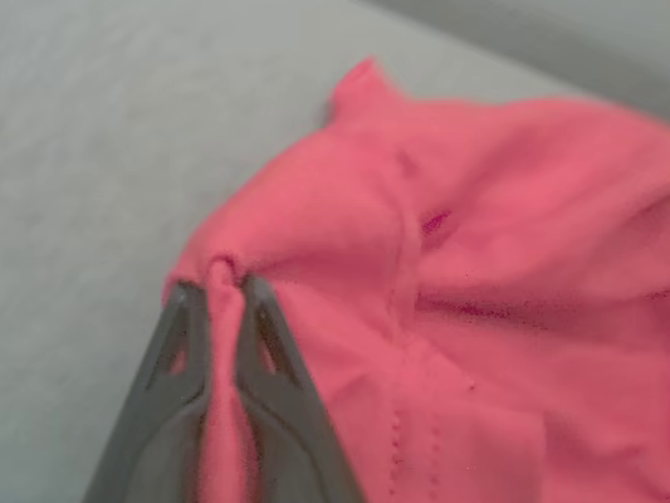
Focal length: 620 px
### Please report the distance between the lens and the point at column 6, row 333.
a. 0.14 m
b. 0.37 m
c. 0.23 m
a

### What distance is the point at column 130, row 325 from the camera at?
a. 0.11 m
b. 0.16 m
b

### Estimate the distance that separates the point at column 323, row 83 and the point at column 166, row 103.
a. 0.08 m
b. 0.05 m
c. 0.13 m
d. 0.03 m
a

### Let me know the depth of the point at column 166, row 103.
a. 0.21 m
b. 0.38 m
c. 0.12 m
a

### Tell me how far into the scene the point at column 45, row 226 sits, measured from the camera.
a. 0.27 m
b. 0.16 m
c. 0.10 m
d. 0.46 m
b

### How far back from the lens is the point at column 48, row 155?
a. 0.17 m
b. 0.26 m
a

